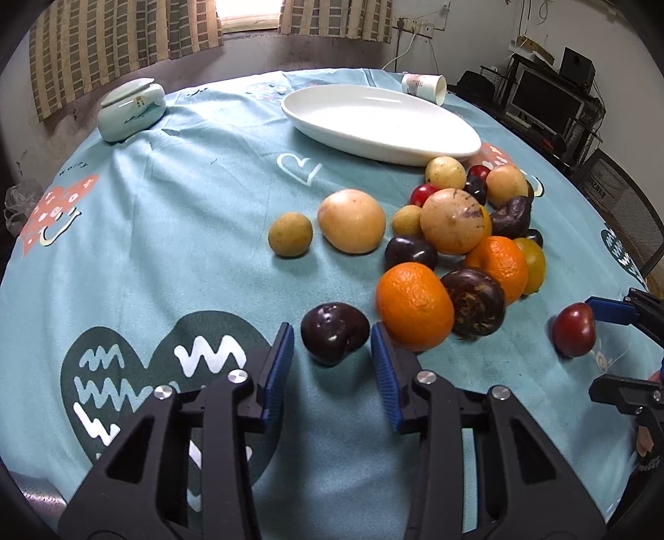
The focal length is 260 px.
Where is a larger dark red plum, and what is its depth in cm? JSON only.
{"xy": [335, 329], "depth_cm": 10.9}
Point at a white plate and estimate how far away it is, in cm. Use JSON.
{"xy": [369, 122], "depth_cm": 30.3}
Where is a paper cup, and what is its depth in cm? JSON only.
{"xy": [427, 87], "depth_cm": 39.9}
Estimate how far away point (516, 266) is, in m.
0.124
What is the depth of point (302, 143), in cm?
25.7
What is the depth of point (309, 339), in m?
0.110
